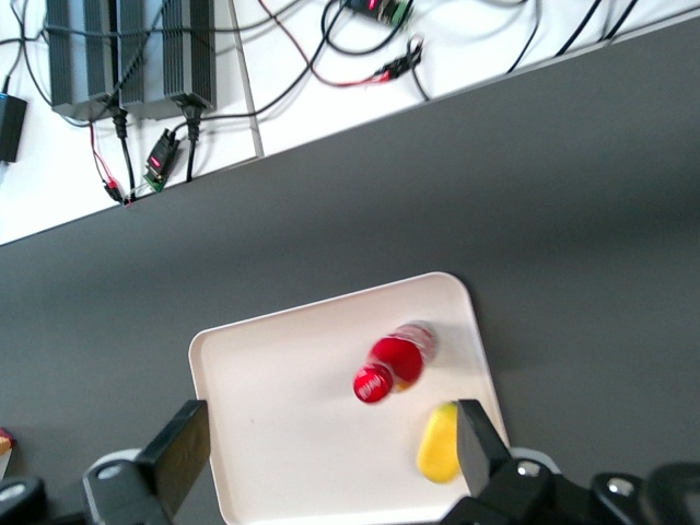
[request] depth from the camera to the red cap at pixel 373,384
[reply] I'd estimate 35 cm.
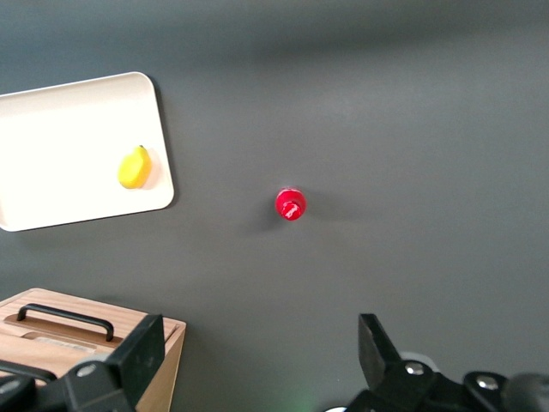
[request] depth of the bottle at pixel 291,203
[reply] I'd estimate 53 cm.
